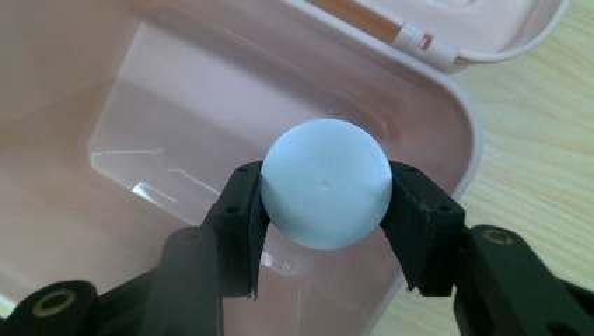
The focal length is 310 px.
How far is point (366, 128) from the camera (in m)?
0.23
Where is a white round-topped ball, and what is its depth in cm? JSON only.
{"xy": [327, 172], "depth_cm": 8.3}
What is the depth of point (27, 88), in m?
0.18
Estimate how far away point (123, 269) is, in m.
0.17
